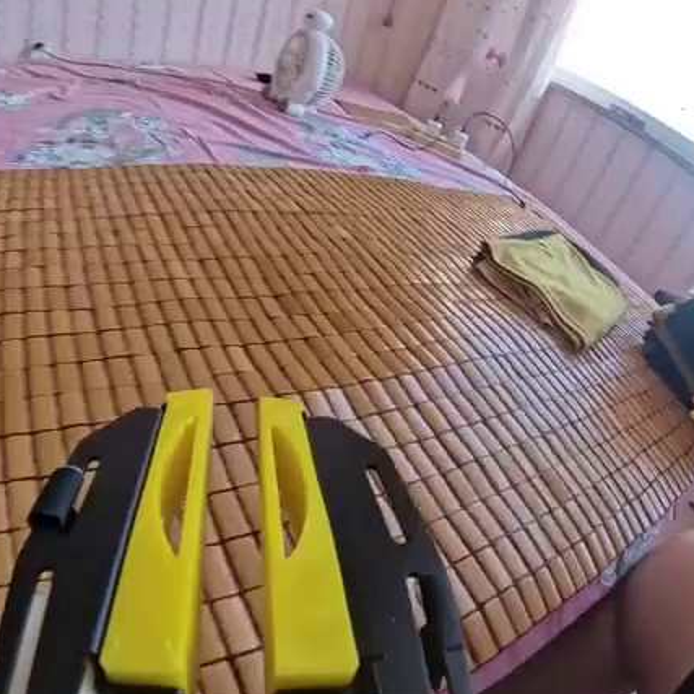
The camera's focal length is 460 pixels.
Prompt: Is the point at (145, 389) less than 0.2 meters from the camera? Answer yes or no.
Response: No

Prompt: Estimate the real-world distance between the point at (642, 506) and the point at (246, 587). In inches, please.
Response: 20.5 inches

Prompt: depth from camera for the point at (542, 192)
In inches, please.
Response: 78.7 inches

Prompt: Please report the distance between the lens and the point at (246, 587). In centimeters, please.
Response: 28.5 centimeters

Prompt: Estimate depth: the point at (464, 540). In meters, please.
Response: 0.388 meters

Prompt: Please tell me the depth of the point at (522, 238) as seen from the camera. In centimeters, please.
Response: 95.0 centimeters

